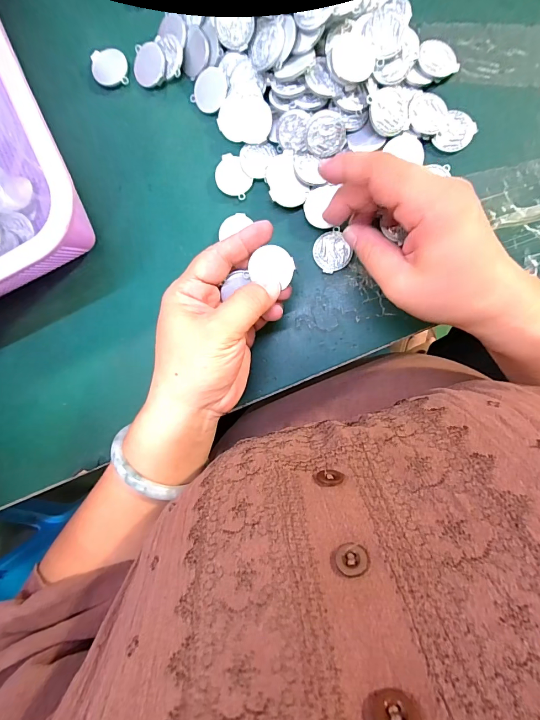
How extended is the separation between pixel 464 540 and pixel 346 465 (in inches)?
2.21

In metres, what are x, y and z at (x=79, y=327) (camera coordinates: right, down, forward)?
(-0.159, -0.027, 0.293)

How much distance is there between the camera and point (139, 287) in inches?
11.25

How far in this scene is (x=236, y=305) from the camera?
202mm

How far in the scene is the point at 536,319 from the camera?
18.7cm

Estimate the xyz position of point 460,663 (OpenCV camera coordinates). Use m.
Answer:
(0.059, 0.095, 0.109)

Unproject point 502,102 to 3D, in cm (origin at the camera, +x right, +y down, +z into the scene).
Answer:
(16.8, -18.6, 25.3)

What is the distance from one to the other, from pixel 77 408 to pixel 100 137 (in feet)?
0.747

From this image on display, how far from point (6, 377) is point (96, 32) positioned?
0.300 meters

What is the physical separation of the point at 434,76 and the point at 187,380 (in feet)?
0.911

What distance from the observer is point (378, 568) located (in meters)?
0.135

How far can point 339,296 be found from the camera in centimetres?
26.8

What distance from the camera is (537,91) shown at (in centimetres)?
24.9

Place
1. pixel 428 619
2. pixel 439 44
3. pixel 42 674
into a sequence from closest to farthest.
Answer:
pixel 428 619, pixel 42 674, pixel 439 44

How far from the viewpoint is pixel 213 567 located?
0.487ft

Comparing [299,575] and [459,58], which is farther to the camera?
[459,58]

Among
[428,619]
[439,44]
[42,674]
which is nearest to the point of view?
[428,619]

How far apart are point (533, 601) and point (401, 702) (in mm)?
54

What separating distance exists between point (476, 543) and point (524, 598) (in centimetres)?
2.0

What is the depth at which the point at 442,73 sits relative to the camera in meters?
0.251

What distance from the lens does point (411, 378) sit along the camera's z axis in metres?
0.277

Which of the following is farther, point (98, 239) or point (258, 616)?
point (98, 239)
